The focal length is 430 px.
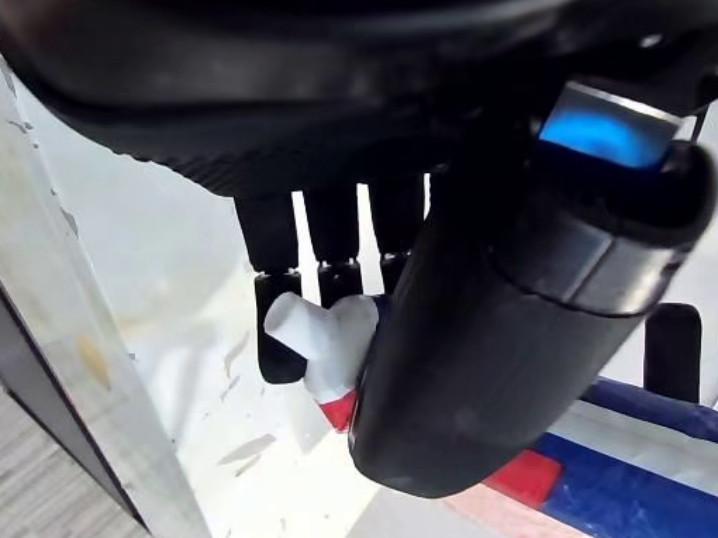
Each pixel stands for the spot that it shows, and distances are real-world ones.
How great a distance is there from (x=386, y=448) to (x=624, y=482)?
4.4 cm

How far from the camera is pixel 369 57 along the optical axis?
0.05 m

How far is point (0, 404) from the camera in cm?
90.7

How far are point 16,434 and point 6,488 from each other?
0.12m

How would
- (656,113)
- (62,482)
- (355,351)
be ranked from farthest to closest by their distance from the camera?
(62,482) → (355,351) → (656,113)

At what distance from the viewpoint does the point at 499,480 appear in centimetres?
8.4

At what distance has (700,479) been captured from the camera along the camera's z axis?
69 millimetres

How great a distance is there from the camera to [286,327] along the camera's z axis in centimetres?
9.5

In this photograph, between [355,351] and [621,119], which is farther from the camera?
[355,351]

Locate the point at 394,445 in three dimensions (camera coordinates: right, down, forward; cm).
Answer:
(0.6, 3.1, 7.3)

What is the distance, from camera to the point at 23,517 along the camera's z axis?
96.4 cm

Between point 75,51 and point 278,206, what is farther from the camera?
point 278,206

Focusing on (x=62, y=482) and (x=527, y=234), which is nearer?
(x=527, y=234)

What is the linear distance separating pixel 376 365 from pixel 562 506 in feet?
0.15

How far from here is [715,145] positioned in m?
0.47

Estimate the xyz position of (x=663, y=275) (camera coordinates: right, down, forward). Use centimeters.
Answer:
(3.4, 0.1, 4.7)

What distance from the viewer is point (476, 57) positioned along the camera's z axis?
4.8cm

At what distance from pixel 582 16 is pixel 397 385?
5.2cm

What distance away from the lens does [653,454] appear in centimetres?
7.4

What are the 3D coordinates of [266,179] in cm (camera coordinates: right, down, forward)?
(-1.9, -1.8, 8.9)

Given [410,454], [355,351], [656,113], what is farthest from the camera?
[355,351]

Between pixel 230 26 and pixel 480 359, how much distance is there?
48mm
